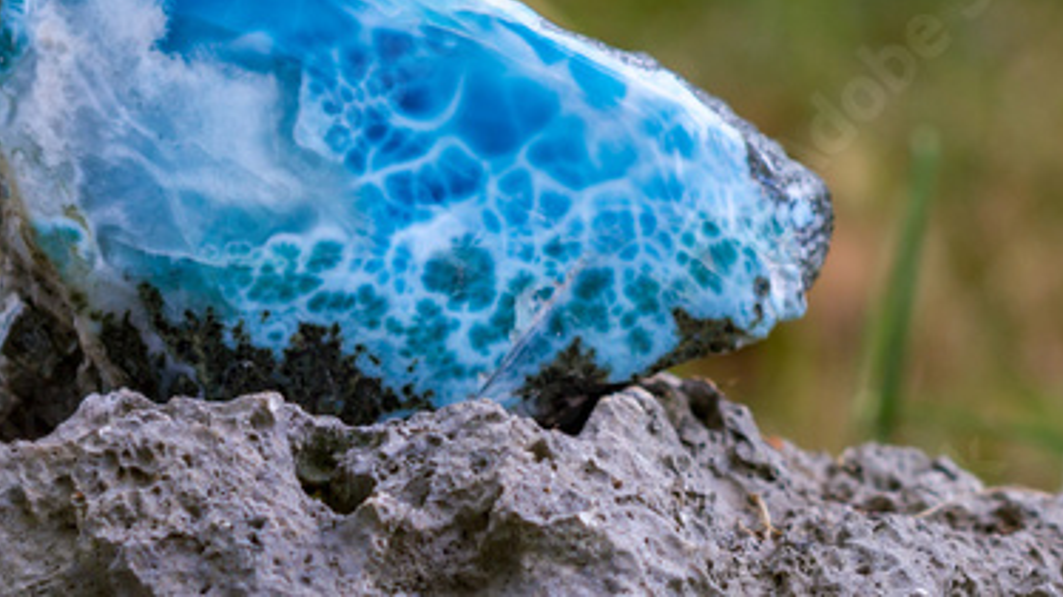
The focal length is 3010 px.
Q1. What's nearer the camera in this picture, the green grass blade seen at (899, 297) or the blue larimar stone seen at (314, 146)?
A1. the blue larimar stone

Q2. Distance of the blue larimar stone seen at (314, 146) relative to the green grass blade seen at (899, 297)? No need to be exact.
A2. approx. 5 in

